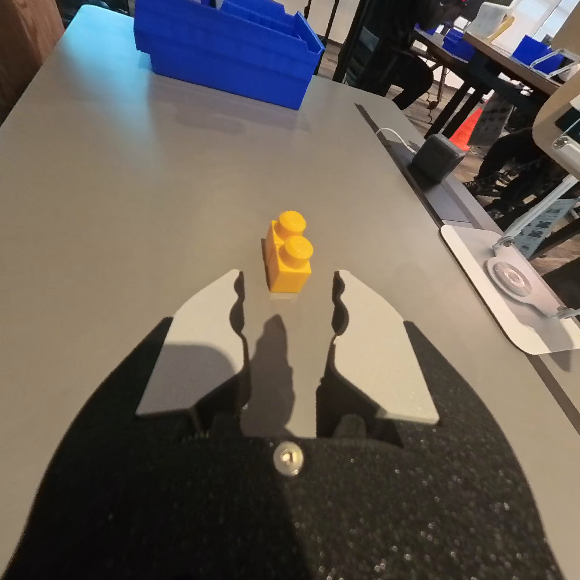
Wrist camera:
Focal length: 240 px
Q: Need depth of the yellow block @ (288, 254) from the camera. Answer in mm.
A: 211 millimetres
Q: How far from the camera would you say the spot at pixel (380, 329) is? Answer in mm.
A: 88 millimetres
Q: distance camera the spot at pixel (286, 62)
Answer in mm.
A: 420 millimetres
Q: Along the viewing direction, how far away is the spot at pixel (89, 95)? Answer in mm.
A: 329 millimetres
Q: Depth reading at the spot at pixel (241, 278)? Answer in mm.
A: 129 millimetres
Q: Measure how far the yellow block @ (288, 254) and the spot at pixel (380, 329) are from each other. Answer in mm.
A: 135 millimetres
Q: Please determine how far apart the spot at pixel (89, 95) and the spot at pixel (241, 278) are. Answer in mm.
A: 408 millimetres
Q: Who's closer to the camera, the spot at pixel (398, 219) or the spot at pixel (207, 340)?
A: the spot at pixel (207, 340)
